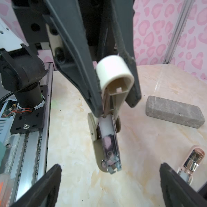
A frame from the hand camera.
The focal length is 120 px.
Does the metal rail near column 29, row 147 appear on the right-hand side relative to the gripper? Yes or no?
no
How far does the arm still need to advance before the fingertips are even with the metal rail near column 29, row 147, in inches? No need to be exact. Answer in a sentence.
The approach depth from the fingertips to the metal rail near column 29, row 147 is about 5 inches.
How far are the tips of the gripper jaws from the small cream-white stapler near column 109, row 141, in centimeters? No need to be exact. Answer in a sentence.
From the fingertips, the distance to the small cream-white stapler near column 109, row 141 comes to 2 centimeters.
